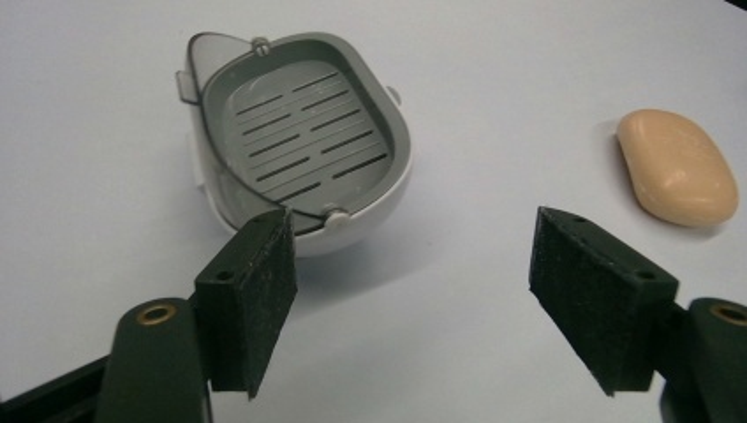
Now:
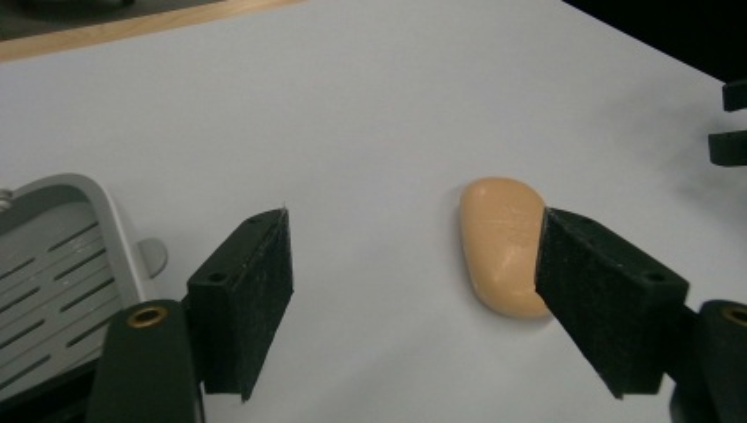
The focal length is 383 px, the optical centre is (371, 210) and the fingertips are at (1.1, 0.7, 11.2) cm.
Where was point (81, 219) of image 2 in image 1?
[321, 71]
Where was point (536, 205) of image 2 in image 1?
[699, 133]
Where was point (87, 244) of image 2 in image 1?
[327, 88]
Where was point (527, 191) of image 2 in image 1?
[687, 122]
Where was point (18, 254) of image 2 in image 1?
[268, 91]
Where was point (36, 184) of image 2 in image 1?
[289, 39]
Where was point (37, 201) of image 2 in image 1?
[286, 54]
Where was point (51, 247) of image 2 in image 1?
[296, 89]
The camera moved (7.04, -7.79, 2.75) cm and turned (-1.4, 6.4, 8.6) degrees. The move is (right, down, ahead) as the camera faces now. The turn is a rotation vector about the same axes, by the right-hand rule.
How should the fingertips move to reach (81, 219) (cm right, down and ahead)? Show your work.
Same point in image 1: (321, 71)
Lens distortion: small
Corrected for the turn = (321, 71) rotated by (1.4, -6.4, -8.6) degrees = (254, 69)
Shift in x = 254 - 81 = 173 px
Pixels from centre = 254 - 371 = -117 px
Depth = (focal length · move right - pixels from centre · move ahead) / shift = (383 · 7.04 - (-117) · 2.75) / 173 = (2696.32 - (-321.75)) / 173 = 3018.07 / 173 = 17.4 cm
Right of the camera = (x - centre x) · depth / focal length = (81 - 371) · 17.4 / 383 = -13.2 cm
Down from the camera = (y - centre y) · depth / focal length = (219 - 210) · 17.4 / 383 = 0.4 cm
Offset = (right, down, depth) - fingertips = (-13.2, 0.4, 17.4) - (1.1, 0.7, 11.2) = (-14.3, -0.3, 6.2) cm
Between the fingers? no
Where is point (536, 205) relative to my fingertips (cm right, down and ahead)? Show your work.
Same point in image 1: (699, 133)
Lens distortion: small
Corrected for the turn = (699, 133) rotated by (1.4, -6.4, -8.6) degrees = (619, 88)
Shift in y = 88 - 205 = -117 px
Pixels from centre = 88 - 210 = -122 px
Depth = (focal length · move down - pixels from centre · move ahead) / shift = (383 · (-7.79) - (-122) · 2.75) / (-117) = (-2983.57 - (-335.5)) / (-117) = -2648.07 / (-117) = 22.6 cm
Right of the camera = (x - centre x) · depth / focal length = (536 - 371) · 22.6 / 383 = 9.7 cm
Down from the camera = (y - centre y) · depth / focal length = (205 - 210) · 22.6 / 383 = -0.3 cm
Offset = (right, down, depth) - fingertips = (9.7, -0.3, 22.6) - (1.1, 0.7, 11.2) = (8.6, -1.0, 11.4) cm
Between the fingers? no
